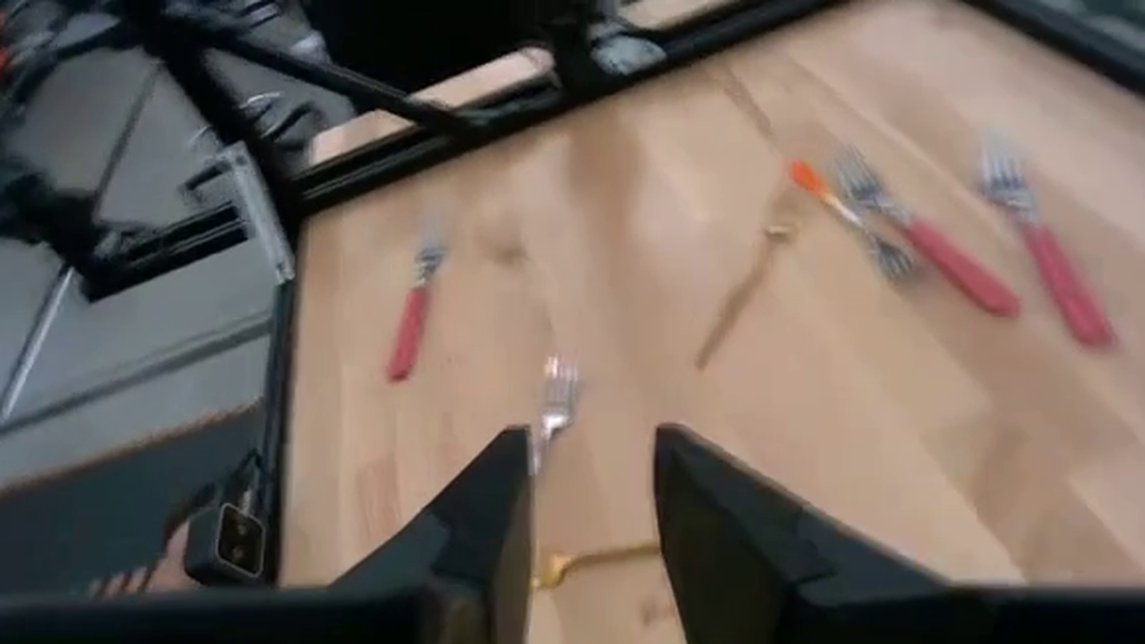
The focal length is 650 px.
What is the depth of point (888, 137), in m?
0.539
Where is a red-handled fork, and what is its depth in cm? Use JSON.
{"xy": [428, 256], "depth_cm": 63.0}
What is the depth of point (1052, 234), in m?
0.431
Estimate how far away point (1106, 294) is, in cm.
39.4
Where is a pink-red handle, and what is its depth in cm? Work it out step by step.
Location: (965, 274)
Opposite edges: (908, 226), (1015, 314)
Apparent span = √((1015 − 908)² + (314 − 226)²) = 139 px
Actual span ≈ 9.9 cm
Depth = focal length × actual span ÷ apparent span = 650 × 9.9 ÷ 139 = 46.3 cm
